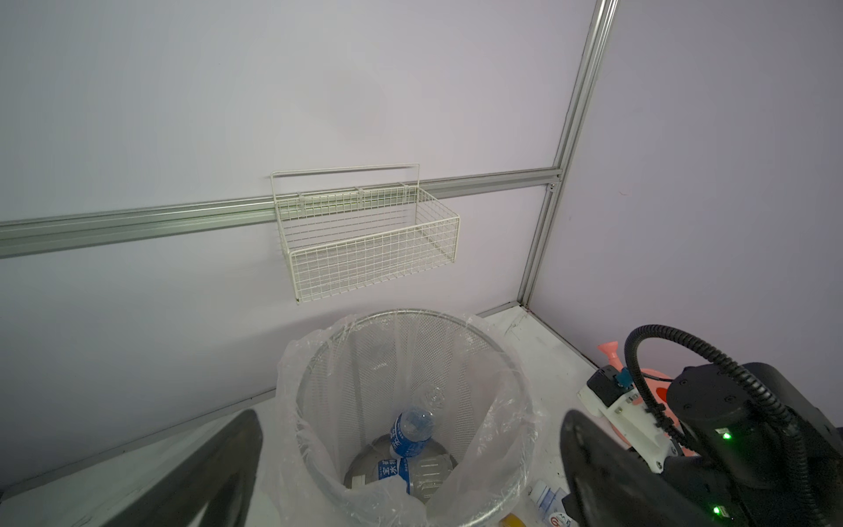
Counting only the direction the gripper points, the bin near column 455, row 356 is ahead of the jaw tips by 0.276 metres.
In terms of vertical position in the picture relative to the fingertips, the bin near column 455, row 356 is further up.
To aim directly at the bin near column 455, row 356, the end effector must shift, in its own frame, down.
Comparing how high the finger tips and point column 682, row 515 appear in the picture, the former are higher.
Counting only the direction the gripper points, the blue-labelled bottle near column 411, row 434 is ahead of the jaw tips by 0.253 metres.
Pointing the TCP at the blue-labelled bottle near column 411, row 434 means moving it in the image down.
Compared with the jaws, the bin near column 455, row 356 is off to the right.
